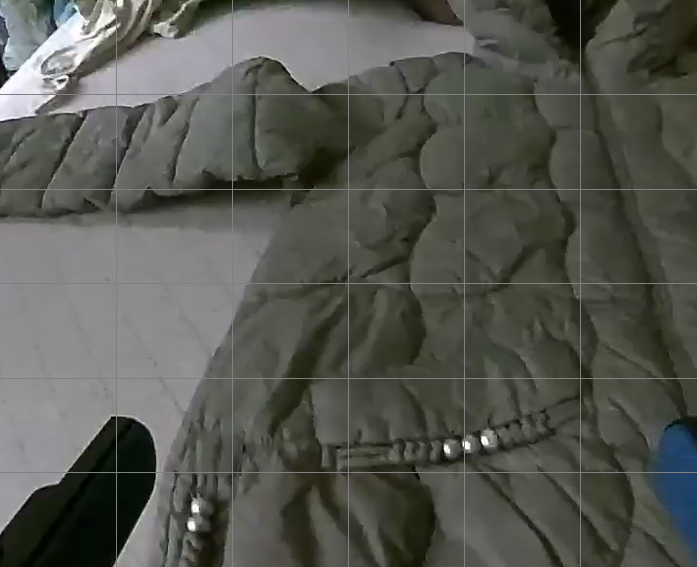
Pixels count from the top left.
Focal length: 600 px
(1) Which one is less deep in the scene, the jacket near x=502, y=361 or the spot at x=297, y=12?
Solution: the jacket near x=502, y=361
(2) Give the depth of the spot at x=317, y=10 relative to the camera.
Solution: 0.692m
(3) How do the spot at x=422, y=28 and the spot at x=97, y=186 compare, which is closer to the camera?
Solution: the spot at x=97, y=186
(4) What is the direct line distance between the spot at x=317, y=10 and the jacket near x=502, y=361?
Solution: 0.560m
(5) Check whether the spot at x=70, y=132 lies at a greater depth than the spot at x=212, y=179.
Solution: yes
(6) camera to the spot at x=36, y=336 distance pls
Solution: 0.378m
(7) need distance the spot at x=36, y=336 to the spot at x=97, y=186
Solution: 0.140m
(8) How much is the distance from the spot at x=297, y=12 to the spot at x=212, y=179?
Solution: 0.379m
